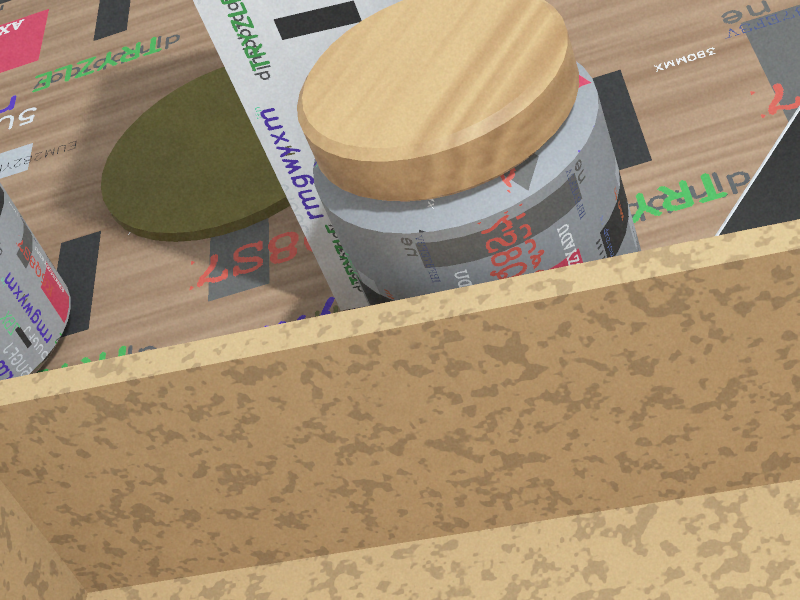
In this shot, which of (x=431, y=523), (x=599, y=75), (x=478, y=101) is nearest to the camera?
(x=478, y=101)

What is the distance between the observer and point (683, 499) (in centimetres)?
34.8

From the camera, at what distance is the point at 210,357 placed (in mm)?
326

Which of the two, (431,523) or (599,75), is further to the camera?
(599,75)

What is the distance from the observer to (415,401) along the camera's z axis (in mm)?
329

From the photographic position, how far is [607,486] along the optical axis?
34.6 cm

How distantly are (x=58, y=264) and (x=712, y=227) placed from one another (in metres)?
0.23

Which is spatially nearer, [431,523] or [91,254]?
[431,523]

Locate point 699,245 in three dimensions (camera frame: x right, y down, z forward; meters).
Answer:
(0.062, -0.011, 0.303)

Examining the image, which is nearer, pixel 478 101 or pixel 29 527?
pixel 478 101

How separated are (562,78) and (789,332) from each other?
0.237 feet

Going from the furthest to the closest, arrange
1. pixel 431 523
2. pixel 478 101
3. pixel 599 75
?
1. pixel 599 75
2. pixel 431 523
3. pixel 478 101

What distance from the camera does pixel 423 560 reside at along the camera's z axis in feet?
1.18

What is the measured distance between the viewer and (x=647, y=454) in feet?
1.11

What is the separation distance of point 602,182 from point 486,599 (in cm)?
10.2

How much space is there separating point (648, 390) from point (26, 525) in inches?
6.19

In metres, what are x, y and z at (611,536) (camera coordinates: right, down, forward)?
(0.050, 0.056, 0.347)

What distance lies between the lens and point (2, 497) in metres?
0.35

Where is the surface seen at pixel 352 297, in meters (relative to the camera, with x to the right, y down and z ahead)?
(-0.014, -0.001, 0.436)

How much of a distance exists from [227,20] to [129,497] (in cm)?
12.2

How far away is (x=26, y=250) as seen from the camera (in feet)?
1.49

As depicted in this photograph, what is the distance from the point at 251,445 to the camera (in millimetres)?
342

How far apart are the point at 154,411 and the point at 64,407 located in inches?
0.82
